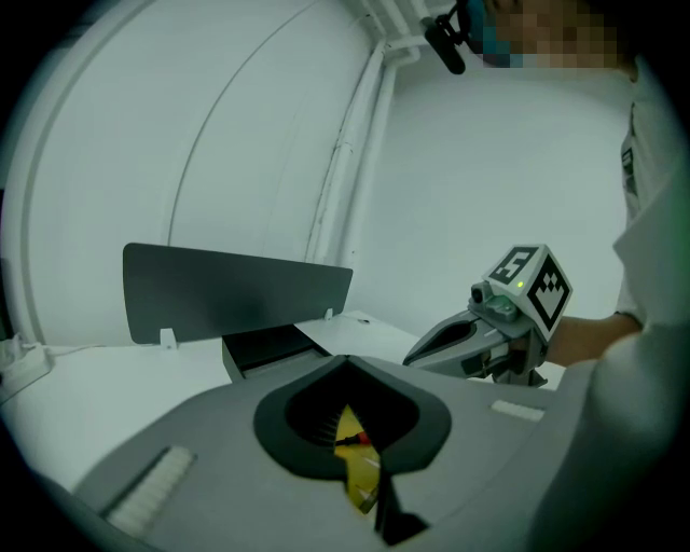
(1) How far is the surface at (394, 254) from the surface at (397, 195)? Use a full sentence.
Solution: The segment joining the surface at (394, 254) and the surface at (397, 195) has a length of 35.7 cm.
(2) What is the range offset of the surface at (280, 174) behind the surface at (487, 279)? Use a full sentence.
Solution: From the camera, the surface at (280, 174) is more distant than the surface at (487, 279) by 36.6 cm.
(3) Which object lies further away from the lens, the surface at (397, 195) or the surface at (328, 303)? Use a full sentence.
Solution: Between the surface at (397, 195) and the surface at (328, 303), the more distant from the lens is the surface at (397, 195).
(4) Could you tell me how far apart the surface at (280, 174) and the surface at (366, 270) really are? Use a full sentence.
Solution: A string stretched from the surface at (280, 174) to the surface at (366, 270) would measure 68.6 cm.
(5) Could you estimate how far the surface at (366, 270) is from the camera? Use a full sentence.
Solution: The surface at (366, 270) lies at roughly 99.0 cm from the camera.
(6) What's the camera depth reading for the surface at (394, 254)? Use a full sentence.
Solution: From the lens, the surface at (394, 254) is about 89.6 cm away.
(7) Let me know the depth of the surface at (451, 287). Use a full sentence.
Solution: The distance from the camera to the surface at (451, 287) is 73.5 cm.
